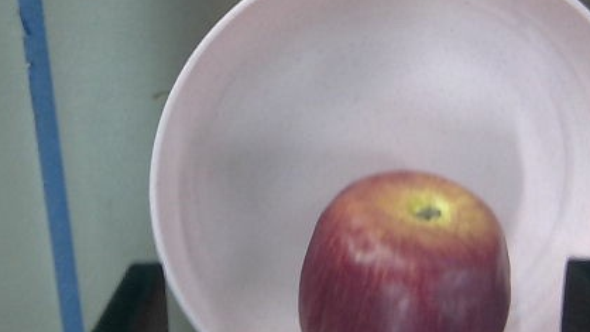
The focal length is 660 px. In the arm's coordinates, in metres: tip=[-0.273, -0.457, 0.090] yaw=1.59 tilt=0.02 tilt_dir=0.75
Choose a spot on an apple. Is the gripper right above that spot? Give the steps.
Apple: pixel (405, 274)
Going straight down, the gripper lands at: (345, 148)
Offset right in the picture ≈ 0.017 m
Offset up in the picture ≈ -0.022 m
Picture right, in the arm's axes = (cos(yaw), sin(yaw)) = (cos(1.59), sin(1.59)) = (-0.019, 1.000)
Picture up, in the arm's axes = (-sin(yaw), cos(yaw)) = (-1.000, -0.019)
Move = offset right × picture right + offset up × picture up = 0.017 × (-0.019, 1.000) + (-0.022) × (-1.000, -0.019) = (0.022, 0.017) m
New position = tip + move = (-0.273, -0.457) + (0.022, 0.017) = (-0.251, -0.440) m
Distance to move = √(0.022² + 0.017²) = 0.028 m
Lined up (within 0.02 m)? 0.028 ≥ 0.02, so no
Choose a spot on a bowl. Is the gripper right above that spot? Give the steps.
Bowl: pixel (436, 57)
Going straight down, the gripper lands at: (345, 148)
Offset right in the picture ≈ 0.037 m
Offset up in the picture ≈ 0.037 m
Picture right, in the arm's axes = (cos(yaw), sin(yaw)) = (cos(1.59), sin(1.59)) = (-0.019, 1.000)
Picture up, in the arm's axes = (-sin(yaw), cos(yaw)) = (-1.000, -0.019)
Move = offset right × picture right + offset up × picture up = 0.037 × (-0.019, 1.000) + 0.037 × (-1.000, -0.019) = (-0.038, 0.036) m
New position = tip + move = (-0.273, -0.457) + (-0.038, 0.036) = (-0.311, -0.421) m
Distance to move = √((-0.038)² + 0.036²) = 0.052 m
Lined up (within 0.02 m)? 0.052 ≥ 0.02, so no
